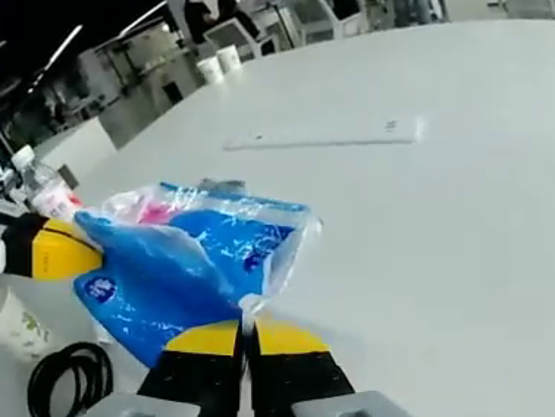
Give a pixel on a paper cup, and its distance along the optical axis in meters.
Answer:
[15,325], 0.208 meters

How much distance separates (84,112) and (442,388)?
542.2 cm

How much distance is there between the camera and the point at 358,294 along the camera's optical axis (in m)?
0.208

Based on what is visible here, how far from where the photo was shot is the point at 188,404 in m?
0.058

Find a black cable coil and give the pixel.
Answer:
[59,378]

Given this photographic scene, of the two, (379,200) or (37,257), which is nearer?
(37,257)

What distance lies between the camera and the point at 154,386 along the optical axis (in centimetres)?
6.3

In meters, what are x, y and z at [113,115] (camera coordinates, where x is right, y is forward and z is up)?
(-2.559, 4.225, 1.453)

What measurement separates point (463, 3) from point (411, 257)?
291.9cm

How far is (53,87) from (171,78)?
6.741ft

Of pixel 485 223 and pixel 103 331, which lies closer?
pixel 485 223

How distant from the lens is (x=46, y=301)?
32.7 centimetres

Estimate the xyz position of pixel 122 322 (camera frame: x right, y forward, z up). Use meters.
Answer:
(-0.083, 0.147, -0.064)

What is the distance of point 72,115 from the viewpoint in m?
4.058

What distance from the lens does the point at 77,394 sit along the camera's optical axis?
186 millimetres

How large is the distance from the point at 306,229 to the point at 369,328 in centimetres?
9.4

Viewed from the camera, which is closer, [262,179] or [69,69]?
[262,179]

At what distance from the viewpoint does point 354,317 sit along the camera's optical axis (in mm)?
195

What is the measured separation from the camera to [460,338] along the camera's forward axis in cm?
15.2
